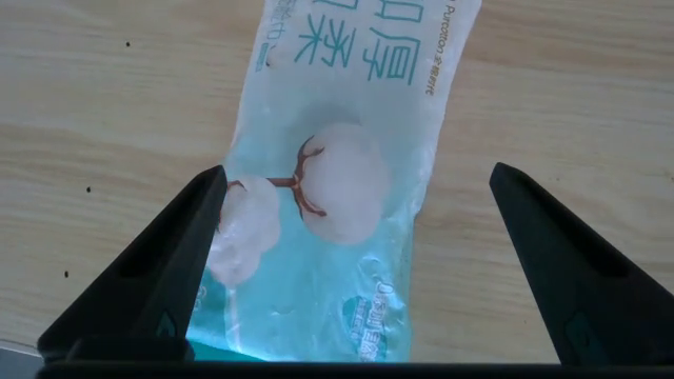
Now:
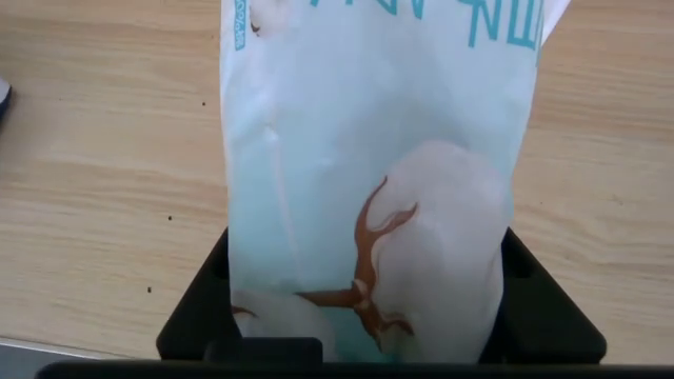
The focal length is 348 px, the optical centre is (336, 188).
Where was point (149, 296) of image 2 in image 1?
[65, 281]
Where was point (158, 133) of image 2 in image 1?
[73, 83]
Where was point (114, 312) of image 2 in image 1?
[29, 298]
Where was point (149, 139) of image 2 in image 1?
[63, 91]
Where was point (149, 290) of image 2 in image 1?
[65, 274]
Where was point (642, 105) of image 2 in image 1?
out of view
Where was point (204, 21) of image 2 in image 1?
out of view
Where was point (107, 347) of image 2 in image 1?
[23, 338]
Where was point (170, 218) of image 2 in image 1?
[88, 190]
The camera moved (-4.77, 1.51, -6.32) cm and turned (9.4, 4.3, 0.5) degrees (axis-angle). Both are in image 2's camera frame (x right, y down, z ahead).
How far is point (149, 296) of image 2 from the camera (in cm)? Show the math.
In image 1: (65, 281)
Lens distortion: small
Corrected for the turn = (65, 281) rotated by (-9.4, -4.3, -0.5) degrees = (2, 357)
Shift in x = 2 − 149 = -147 px
Pixels from centre = 2 − 336 = -334 px
Depth = (focal length × move right − pixels from centre × move ahead) / shift = (348 × (-4.77) − (-334) × (-6.32)) / (-147) = (-1659.96 − 2110.88) / (-147) = -3770.84 / (-147) = 25.7 cm
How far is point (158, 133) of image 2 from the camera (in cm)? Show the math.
In image 1: (73, 83)
Lens distortion: small
Corrected for the turn = (73, 83) rotated by (-9.4, -4.3, -0.5) degrees = (39, 141)
Shift in x = 39 − 158 = -119 px
Pixels from centre = 39 − 336 = -297 px
Depth = (focal length × move right − pixels from centre × move ahead) / shift = (348 × (-4.77) − (-297) × (-6.32)) / (-119) = (-1659.96 − 1877.04) / (-119) = -3537 / (-119) = 29.7 cm
